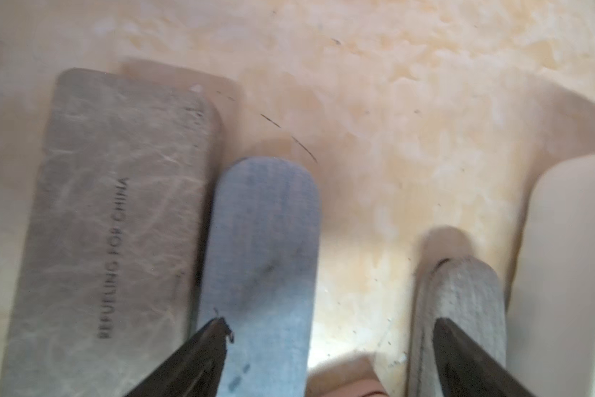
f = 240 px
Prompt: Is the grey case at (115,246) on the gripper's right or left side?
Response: left

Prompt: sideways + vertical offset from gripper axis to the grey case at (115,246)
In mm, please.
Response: left 93 / up 21

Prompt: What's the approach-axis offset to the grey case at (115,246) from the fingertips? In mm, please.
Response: 23

